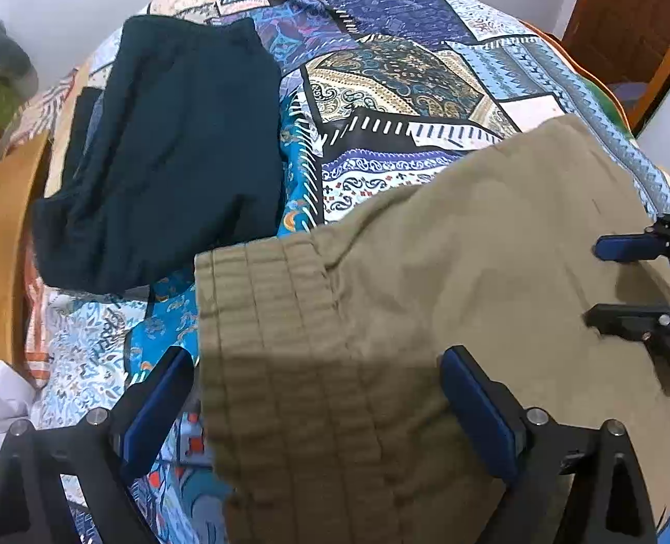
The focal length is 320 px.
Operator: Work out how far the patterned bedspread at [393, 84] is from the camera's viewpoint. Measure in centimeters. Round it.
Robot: 24 cm
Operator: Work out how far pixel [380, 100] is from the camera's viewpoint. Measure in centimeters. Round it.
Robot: 24 cm
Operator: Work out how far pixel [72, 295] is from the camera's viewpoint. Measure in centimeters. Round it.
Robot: 22 cm
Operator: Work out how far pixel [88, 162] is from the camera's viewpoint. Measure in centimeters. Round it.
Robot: 21 cm
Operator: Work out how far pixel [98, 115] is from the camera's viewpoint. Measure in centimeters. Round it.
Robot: 23 cm
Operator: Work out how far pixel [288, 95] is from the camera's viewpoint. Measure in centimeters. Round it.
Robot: 26 cm
